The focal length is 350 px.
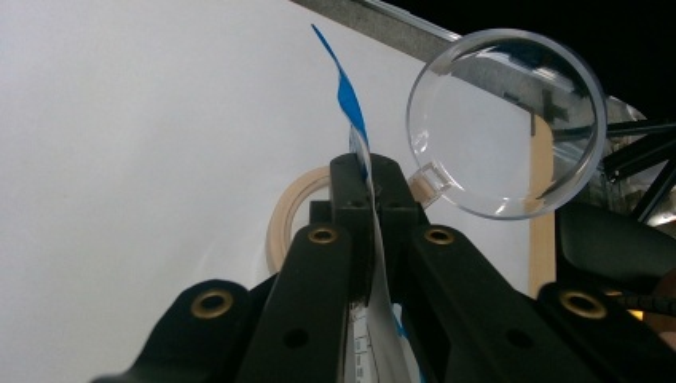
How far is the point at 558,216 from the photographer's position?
0.386m

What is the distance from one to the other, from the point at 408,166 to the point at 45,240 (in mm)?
269

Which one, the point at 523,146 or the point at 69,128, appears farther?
the point at 523,146

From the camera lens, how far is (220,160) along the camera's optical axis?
26.5 centimetres

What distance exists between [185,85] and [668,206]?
4.897ft

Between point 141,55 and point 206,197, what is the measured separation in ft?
0.459

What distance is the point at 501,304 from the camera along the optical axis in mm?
59

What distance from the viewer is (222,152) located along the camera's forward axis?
0.268 meters

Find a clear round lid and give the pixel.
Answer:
[506,123]

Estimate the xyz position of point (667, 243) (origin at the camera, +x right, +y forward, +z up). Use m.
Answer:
(0.374, 0.391, -0.059)

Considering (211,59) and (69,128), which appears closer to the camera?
(69,128)

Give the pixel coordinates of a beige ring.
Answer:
[290, 211]

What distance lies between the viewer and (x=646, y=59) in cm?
110.9

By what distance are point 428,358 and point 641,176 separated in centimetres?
166.8

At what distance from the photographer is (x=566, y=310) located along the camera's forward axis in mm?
61

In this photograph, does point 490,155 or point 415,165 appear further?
point 490,155

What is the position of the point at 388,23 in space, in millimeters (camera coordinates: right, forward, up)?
(179, 1231, 601)

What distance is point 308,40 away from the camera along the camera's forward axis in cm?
34.2

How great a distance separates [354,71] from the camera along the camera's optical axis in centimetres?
34.2
